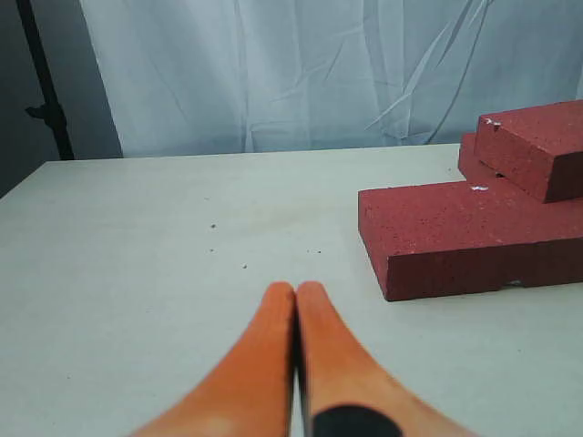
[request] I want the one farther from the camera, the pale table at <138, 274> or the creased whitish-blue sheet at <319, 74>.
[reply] The creased whitish-blue sheet is deeper.
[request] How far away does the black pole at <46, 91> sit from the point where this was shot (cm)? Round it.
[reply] 68 cm.
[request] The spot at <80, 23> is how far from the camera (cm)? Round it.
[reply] Roughly 67 cm from the viewpoint.
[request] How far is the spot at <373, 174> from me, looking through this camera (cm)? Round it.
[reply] Maybe 62 cm.
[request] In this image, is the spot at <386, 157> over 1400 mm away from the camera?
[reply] No
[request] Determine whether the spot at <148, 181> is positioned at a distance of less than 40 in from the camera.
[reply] Yes
